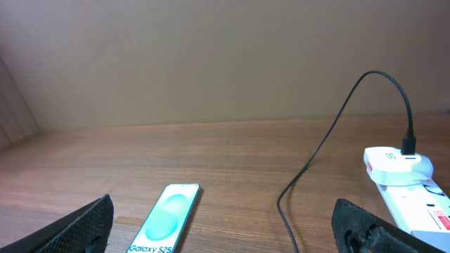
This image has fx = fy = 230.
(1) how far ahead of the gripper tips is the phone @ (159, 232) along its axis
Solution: 16.0 centimeters
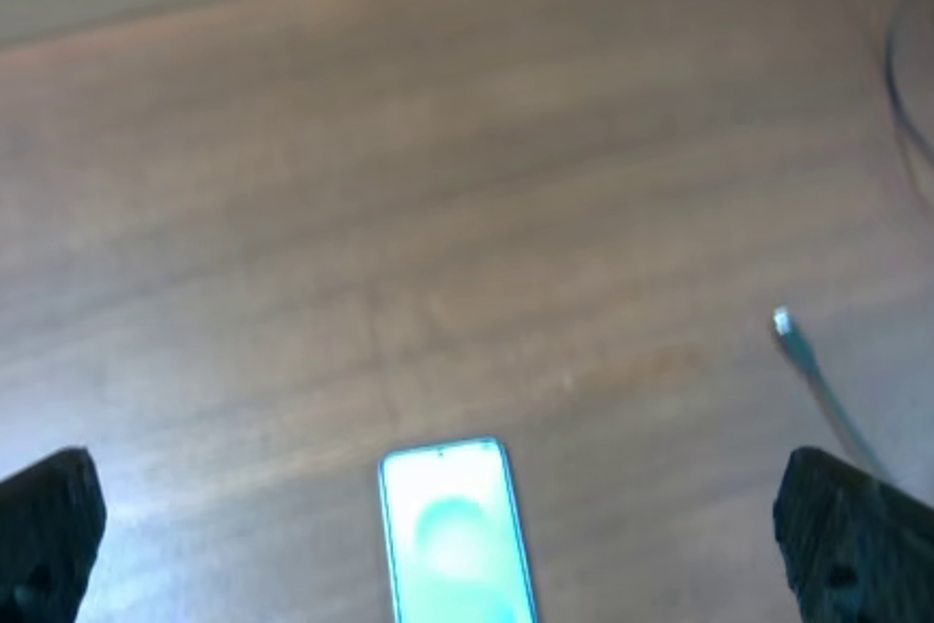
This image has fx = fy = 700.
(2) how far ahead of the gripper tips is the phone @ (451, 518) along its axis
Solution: 20.0 centimeters
